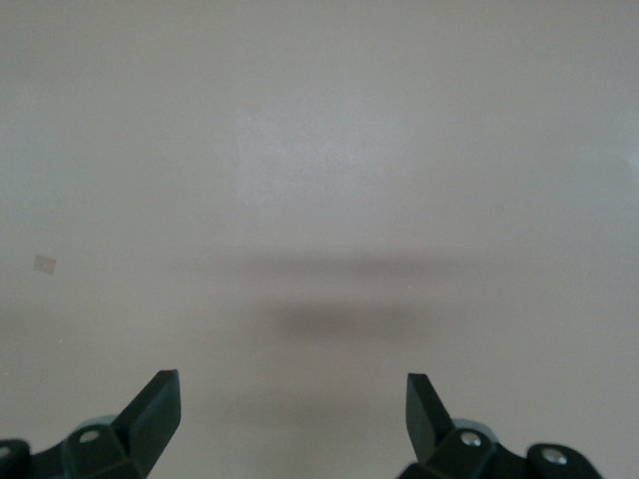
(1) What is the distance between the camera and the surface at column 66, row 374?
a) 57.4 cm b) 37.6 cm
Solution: a
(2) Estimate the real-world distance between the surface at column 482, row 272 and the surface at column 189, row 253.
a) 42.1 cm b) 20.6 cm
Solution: a
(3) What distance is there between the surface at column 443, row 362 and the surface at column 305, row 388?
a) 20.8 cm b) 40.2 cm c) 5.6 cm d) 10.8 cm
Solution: a
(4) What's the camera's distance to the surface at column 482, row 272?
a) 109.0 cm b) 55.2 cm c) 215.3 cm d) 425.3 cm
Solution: b
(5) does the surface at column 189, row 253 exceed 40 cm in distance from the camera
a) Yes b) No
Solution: a
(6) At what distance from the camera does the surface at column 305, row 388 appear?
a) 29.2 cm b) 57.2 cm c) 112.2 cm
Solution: b
